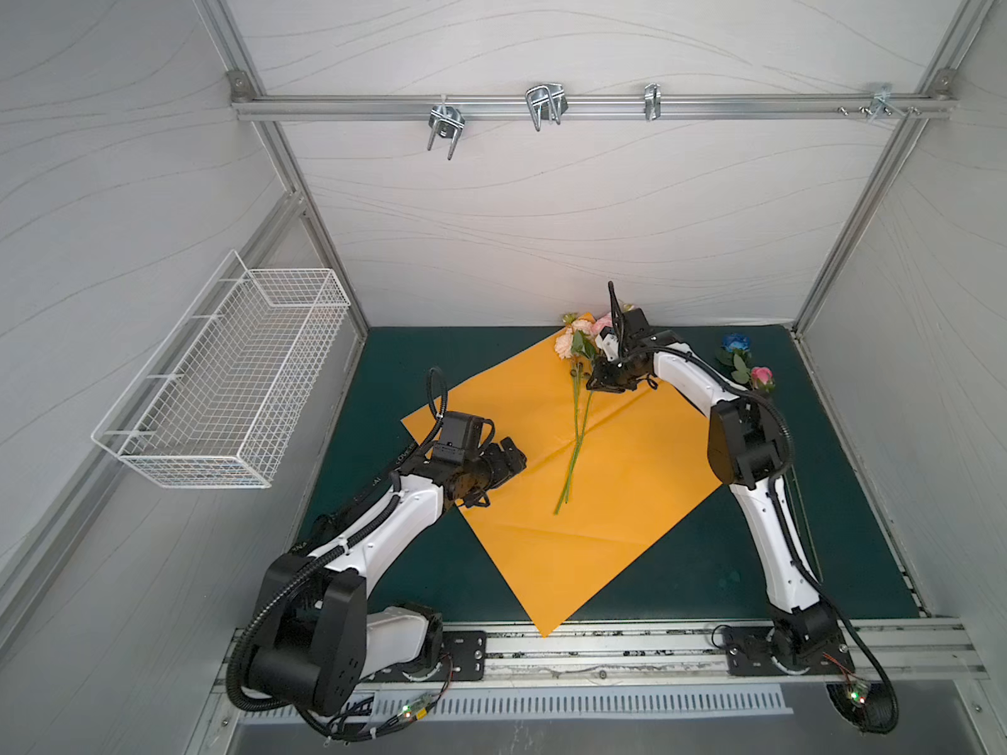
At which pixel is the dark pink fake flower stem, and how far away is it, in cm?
(763, 377), 108.7 cm
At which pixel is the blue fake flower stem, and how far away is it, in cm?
(735, 353), 114.7 cm
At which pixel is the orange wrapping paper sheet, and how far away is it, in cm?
(603, 471), 103.3 cm
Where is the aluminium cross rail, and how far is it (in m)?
(537, 104), 0.784 m
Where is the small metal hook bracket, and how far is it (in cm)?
(653, 107), 79.8 cm
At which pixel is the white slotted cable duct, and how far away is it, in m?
(379, 705), 0.712 m
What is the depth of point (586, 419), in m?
1.045
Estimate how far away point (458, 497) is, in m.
0.654
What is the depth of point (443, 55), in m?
0.781
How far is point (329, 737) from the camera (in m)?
0.683
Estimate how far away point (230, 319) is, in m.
0.732
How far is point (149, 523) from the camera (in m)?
0.613
